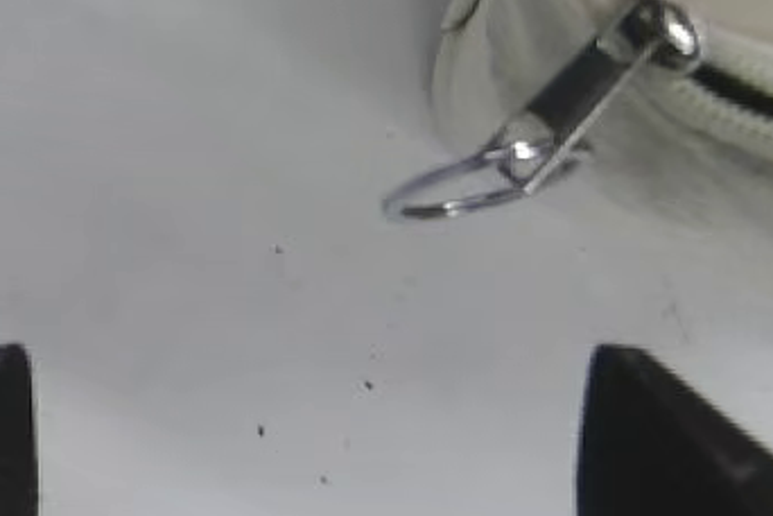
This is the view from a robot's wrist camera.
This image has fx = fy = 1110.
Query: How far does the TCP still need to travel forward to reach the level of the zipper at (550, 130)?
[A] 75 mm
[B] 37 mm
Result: [B] 37 mm
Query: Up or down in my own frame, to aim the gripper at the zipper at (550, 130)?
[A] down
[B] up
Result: [B] up
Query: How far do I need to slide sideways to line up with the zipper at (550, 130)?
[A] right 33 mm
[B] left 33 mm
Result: [A] right 33 mm
